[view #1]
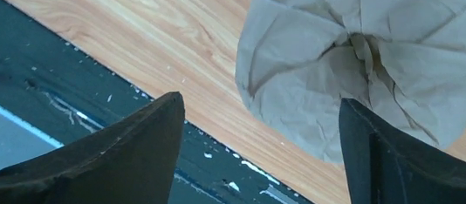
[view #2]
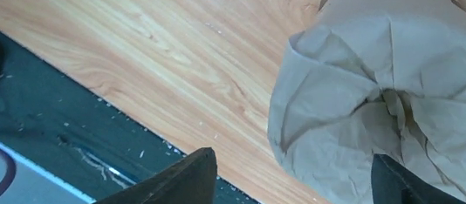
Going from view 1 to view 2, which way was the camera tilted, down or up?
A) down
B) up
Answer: B)
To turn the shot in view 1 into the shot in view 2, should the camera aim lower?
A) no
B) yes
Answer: A)
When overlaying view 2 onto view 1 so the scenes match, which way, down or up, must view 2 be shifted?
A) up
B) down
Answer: A)
